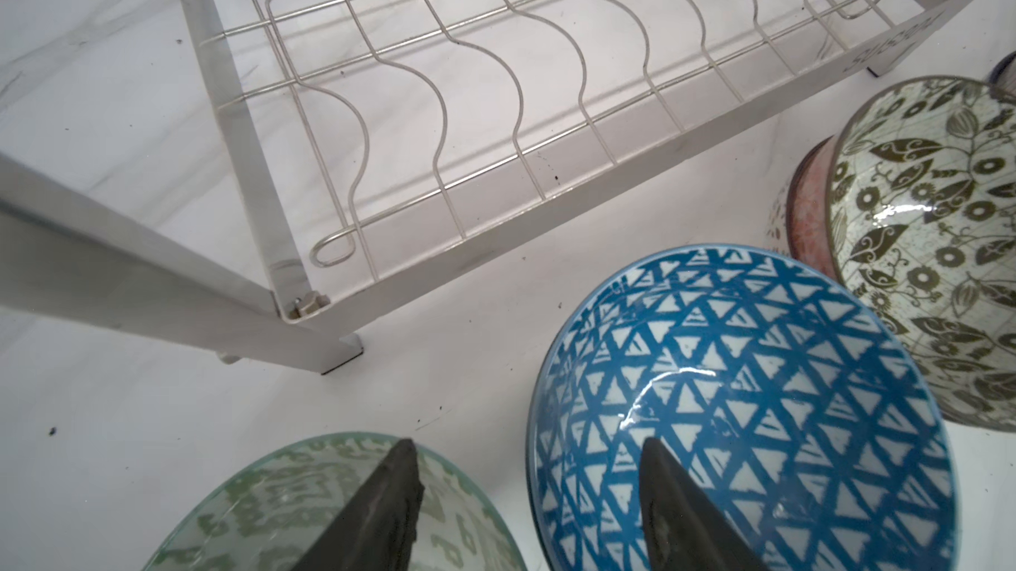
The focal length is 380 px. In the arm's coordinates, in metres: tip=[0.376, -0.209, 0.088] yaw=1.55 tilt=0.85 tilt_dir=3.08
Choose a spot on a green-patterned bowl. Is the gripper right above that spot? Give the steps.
Green-patterned bowl: pixel (251, 530)
Going straight down, the gripper lands at: (523, 456)
Offset right in the picture ≈ -0.092 m
Offset up in the picture ≈ -0.023 m
Picture right, in the arm's axes = (cos(yaw), sin(yaw)) = (cos(1.55), sin(1.55)) = (0.021, 1.000)
Picture up, in the arm's axes = (-sin(yaw), cos(yaw)) = (-1.000, 0.021)
Move = offset right × picture right + offset up × picture up = -0.092 × (0.021, 1.000) + (-0.023) × (-1.000, 0.021) = (0.021, -0.092) m
New position = tip + move = (0.376, -0.209) + (0.021, -0.092) = (0.397, -0.301) m
Length of the move = √(0.021² + (-0.092)²) = 0.094 m
Lined up (within 0.02 m)? 0.094 ≥ 0.02, so no
